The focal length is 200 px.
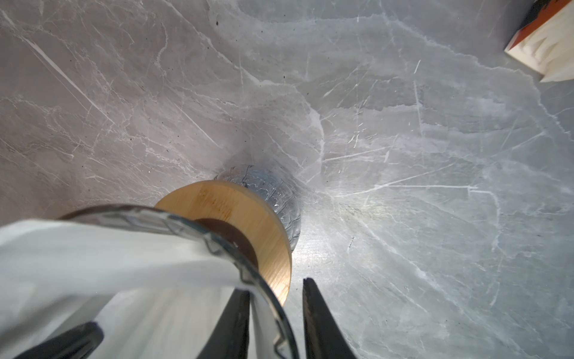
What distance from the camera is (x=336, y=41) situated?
0.197 m

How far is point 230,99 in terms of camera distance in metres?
0.215

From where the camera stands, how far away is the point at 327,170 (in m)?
0.216

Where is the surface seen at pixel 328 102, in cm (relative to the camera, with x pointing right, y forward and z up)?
(4.9, 20.6, 6.8)

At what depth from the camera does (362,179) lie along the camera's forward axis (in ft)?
0.700

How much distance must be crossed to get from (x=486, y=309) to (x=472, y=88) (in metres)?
0.221

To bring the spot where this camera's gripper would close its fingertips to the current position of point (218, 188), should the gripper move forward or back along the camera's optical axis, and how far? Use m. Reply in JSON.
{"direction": "forward", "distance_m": 0.024}

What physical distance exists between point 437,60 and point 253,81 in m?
0.178

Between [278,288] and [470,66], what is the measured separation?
0.249 metres

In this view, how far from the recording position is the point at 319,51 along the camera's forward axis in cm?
20.0

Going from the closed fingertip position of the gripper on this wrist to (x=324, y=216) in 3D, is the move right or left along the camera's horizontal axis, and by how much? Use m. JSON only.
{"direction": "right", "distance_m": 0.050}

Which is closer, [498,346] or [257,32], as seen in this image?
[257,32]

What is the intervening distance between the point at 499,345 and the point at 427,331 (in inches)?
3.00

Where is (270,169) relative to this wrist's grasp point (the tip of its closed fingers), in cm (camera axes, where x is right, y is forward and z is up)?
(-1.0, 12.8, 5.5)

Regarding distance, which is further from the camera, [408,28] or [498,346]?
[498,346]

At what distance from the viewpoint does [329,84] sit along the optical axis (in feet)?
0.667

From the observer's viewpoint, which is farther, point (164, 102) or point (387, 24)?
point (164, 102)

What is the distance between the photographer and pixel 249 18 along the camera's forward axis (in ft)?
0.662

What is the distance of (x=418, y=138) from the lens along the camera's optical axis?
202 mm

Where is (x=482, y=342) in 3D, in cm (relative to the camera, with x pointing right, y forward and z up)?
(22.8, 22.6, -17.8)

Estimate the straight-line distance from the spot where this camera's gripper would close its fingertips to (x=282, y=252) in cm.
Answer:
2.7

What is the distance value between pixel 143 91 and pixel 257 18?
0.473ft

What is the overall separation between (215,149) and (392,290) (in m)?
0.250

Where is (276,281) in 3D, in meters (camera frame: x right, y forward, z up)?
(-0.002, 0.120, -0.060)

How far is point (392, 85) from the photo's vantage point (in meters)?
0.197
